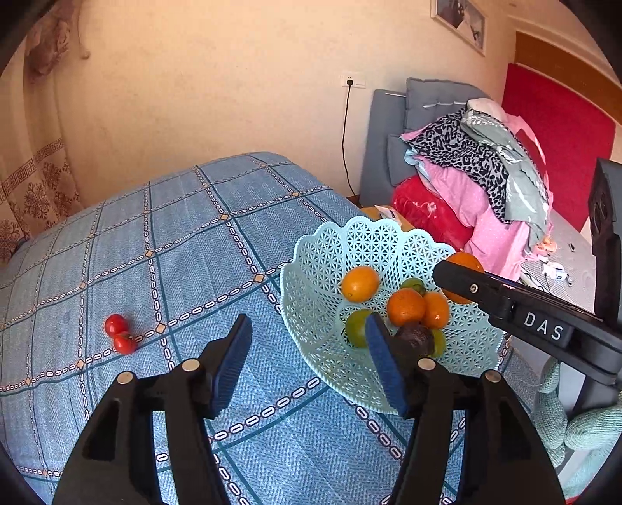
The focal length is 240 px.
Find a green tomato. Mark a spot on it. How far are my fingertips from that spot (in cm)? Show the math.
Where the fingertips would meet: at (308, 319), depth ≈ 13.1 cm
Green tomato: at (356, 328), depth ≈ 20.2 cm
Ahead = object depth - fingertip depth = 20.2 - 13.1 = 7.1 cm
Right of the fingertips ≈ 4.2 cm
Down from the fingertips ≈ 2.9 cm
Straight-line distance = √(ahead² + right² + down²) = √(7.1² + 4.2² + 2.9²) = 8.7 cm
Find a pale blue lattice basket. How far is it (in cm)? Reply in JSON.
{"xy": [326, 253], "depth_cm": 25.1}
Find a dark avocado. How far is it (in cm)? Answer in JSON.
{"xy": [416, 338], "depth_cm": 18.0}
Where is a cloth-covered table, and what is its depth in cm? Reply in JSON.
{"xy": [175, 241], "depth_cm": 31.0}
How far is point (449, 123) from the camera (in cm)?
113.1
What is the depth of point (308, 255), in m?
0.23
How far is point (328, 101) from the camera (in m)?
1.14
